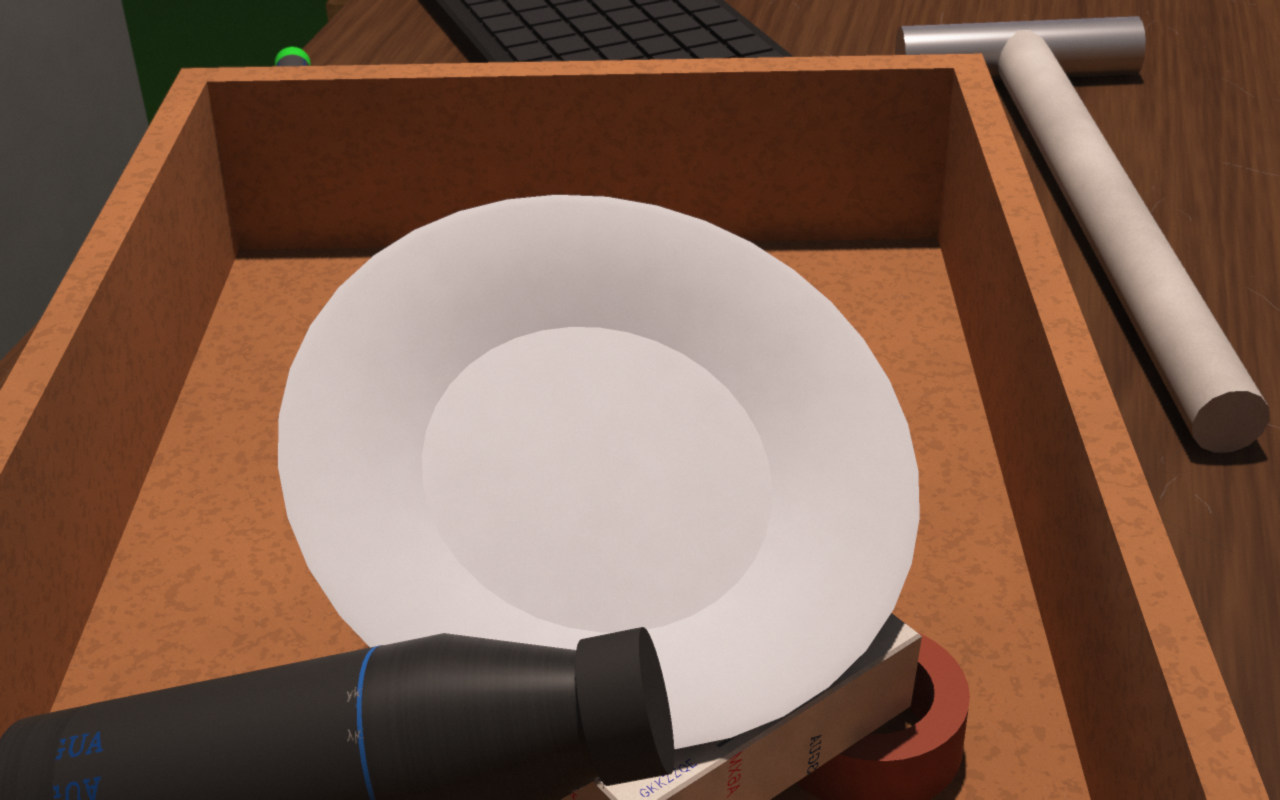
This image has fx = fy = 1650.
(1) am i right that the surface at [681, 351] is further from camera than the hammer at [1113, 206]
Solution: Nope.
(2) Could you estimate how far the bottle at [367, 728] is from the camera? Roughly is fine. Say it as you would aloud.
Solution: Three hundred twenty-one millimetres.
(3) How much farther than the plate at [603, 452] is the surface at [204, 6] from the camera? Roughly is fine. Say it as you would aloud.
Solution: Two thousand six hundred twelve millimetres.
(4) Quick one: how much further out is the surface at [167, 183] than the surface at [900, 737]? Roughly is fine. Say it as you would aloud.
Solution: One hundred fifty-one millimetres.
